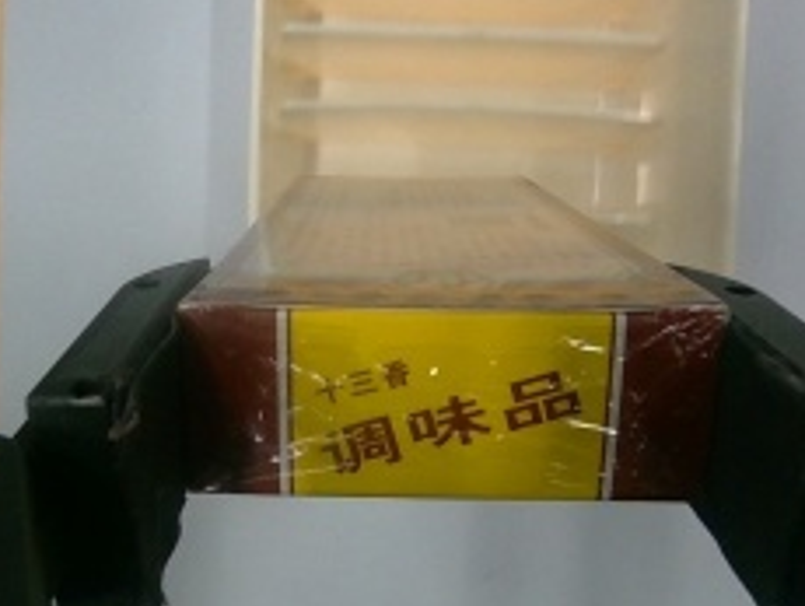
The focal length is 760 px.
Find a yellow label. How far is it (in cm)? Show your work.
Position in the image: (446, 401)
Edge pixels: (287, 402), (606, 406)
Apparent size = √((606 − 287)² + (406 − 402)²) = 319 px
Actual size ≈ 3.4 cm
Depth = focal length × actual size / apparent size = 760 × 3.4 / 319 = 8.1 cm
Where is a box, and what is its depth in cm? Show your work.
Position in the image: (446, 348)
Edge pixels: (186, 333), (718, 343)
Apparent size = √((718 − 186)² + (343 − 333)²) = 532 px
Actual size ≈ 5.7 cm
Depth = focal length × actual size / apparent size = 760 × 5.7 / 532 = 8.1 cm
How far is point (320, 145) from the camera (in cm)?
26.5
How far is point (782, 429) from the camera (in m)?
0.073
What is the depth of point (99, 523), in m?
0.073
